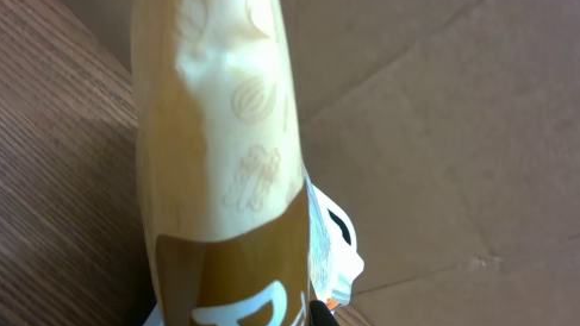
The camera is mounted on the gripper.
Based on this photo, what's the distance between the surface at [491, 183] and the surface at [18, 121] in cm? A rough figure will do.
That's roughly 27 cm.

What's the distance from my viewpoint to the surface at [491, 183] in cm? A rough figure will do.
Depth: 22 cm.

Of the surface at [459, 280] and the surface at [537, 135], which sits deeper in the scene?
The surface at [459, 280] is the farther one.

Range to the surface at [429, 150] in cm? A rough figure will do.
It's 23 cm away.

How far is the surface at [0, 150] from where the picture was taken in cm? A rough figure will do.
Close to 19 cm.

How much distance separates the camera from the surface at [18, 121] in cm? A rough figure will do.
20 cm.

